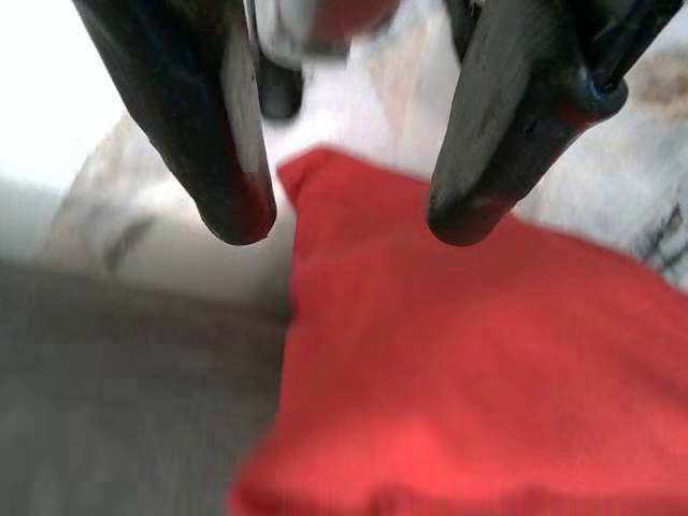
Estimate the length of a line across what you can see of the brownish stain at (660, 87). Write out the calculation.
Actual size: about 9.5 cm
Edge pixels: (660, 51), (660, 109)
Size in pixels = 109 - 51 = 58 px
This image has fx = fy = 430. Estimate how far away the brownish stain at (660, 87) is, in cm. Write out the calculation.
Distance from the camera = focal length * actual size / size in pixels = 430 * 9.5 / 58 = 70.4 cm
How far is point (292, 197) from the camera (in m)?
0.606
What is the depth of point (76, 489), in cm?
21.8
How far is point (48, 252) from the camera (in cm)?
60.2
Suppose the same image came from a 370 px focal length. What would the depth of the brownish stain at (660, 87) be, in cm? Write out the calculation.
Distance from the camera = focal length * actual size / size in pixels = 370 * 9.5 / 58 = 60.6 cm
